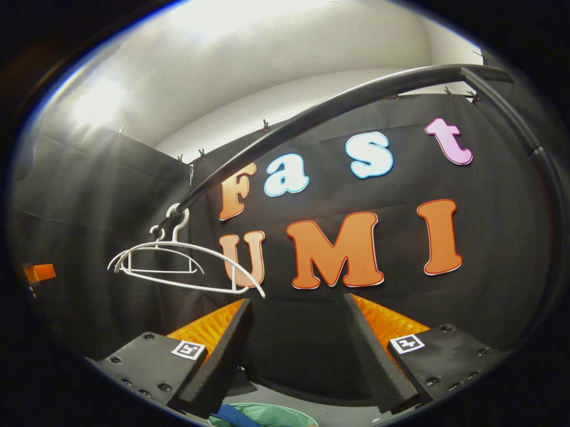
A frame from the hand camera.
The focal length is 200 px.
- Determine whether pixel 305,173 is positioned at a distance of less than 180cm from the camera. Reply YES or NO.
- YES
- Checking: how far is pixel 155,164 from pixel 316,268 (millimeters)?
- Close to 1338mm.
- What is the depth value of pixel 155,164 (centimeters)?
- It's about 112.8cm away.
